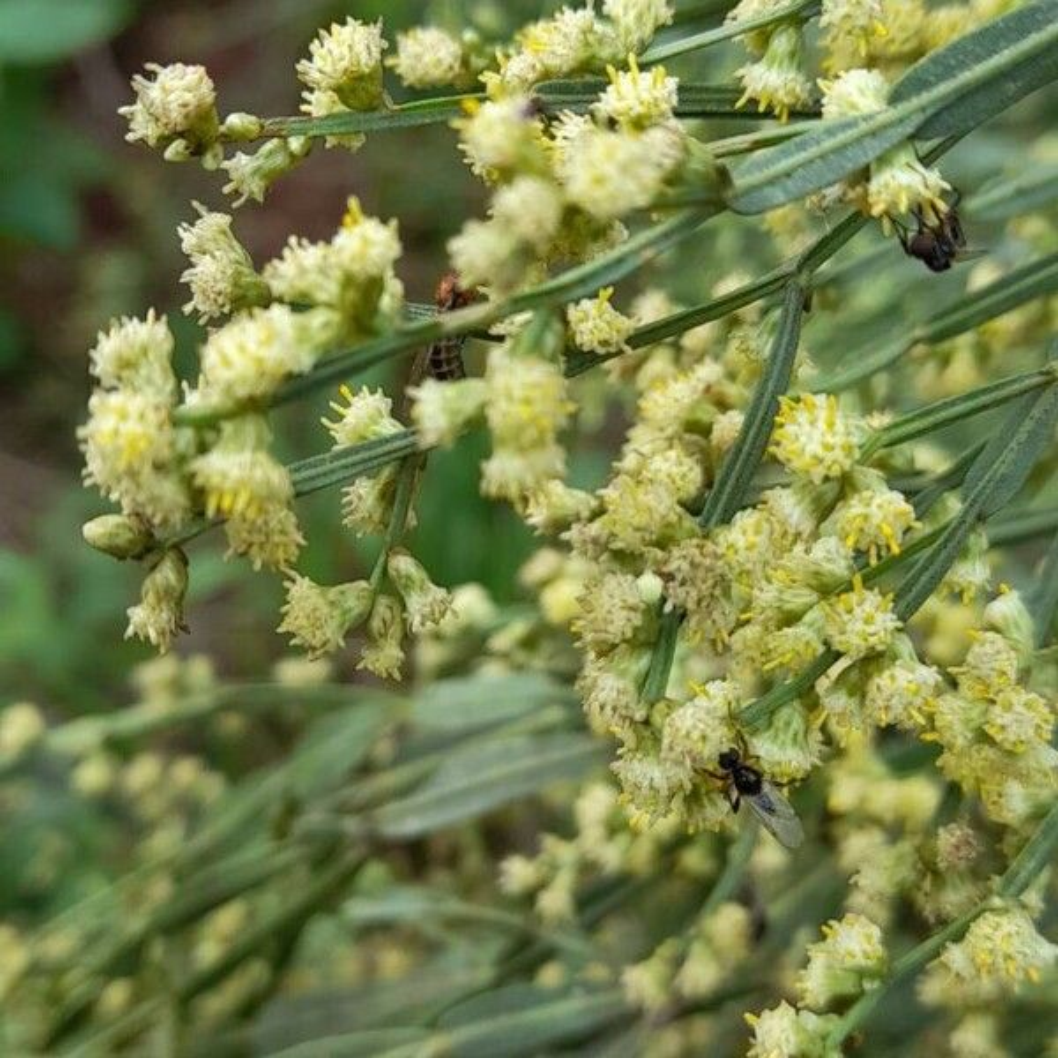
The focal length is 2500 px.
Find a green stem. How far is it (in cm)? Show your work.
Location: (543, 96)
Edges: (258, 138), (813, 111)
Size in the image = √((813 - 258)² + (138 - 111)²) = 556 px
True size ≈ 3.8 cm
Distance = focal length × true size / size in the image = 2500 × 3.8 / 556 = 17.1 cm
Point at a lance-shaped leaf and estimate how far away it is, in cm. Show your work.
Location: (487, 782)
Edges: (369, 826), (596, 741)
Size in the image = √((596 - 369)² + (826 - 741)²) = 242 px
True size ≈ 2.5 cm
Distance = focal length × true size / size in the image = 2500 × 2.5 / 242 = 25.8 cm
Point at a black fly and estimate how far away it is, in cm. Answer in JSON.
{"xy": [759, 797], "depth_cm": 17.5}
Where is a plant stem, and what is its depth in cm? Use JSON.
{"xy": [397, 515], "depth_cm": 16.5}
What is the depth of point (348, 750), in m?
0.276
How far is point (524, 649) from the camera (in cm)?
24.5
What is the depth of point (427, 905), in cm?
26.2
